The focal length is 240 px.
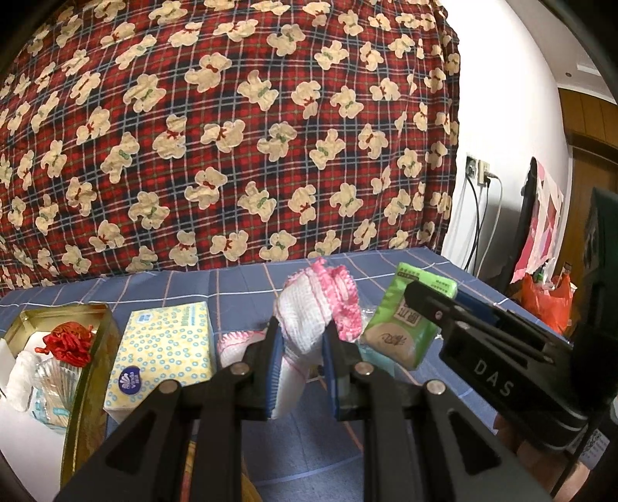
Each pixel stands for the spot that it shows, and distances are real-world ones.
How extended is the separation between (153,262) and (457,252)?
866 mm

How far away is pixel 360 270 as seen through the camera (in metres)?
0.45

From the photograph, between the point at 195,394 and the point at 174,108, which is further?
the point at 174,108

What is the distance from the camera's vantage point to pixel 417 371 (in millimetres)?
216

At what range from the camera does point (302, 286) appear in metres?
0.12

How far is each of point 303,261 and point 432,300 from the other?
0.36 metres

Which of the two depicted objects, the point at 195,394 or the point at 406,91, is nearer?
the point at 195,394

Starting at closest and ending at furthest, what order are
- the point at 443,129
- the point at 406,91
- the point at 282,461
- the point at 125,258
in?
the point at 282,461
the point at 125,258
the point at 406,91
the point at 443,129

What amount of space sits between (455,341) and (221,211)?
393mm

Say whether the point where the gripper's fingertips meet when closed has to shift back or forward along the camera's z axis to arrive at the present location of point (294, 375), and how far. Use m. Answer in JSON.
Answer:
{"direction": "back", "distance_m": 0.021}

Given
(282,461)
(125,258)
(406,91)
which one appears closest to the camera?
(282,461)

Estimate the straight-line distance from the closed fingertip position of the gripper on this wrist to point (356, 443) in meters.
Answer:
0.12

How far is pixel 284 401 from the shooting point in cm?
10.7

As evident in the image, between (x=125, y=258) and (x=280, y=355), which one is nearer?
(x=280, y=355)

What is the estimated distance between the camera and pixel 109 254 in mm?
329

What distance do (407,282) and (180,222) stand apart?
1.195ft

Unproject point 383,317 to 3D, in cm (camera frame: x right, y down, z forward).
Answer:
(5.8, 3.8, 15.9)

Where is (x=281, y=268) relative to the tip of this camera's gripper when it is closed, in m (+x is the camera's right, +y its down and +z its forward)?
(-0.038, -0.026, 0.309)

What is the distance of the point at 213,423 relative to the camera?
0.165 ft

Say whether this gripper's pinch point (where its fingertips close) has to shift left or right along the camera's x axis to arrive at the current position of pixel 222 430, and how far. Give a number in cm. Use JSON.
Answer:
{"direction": "left", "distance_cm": 2.1}

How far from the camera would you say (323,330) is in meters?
0.10

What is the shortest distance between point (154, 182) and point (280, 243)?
26.5 centimetres

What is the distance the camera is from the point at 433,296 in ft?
0.42

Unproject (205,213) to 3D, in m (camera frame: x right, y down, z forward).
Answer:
(-0.167, -0.088, 0.379)

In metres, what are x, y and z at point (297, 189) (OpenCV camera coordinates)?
(-0.009, -0.142, 0.430)

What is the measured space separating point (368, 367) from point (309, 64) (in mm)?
476

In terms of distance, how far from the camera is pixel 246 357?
0.291ft
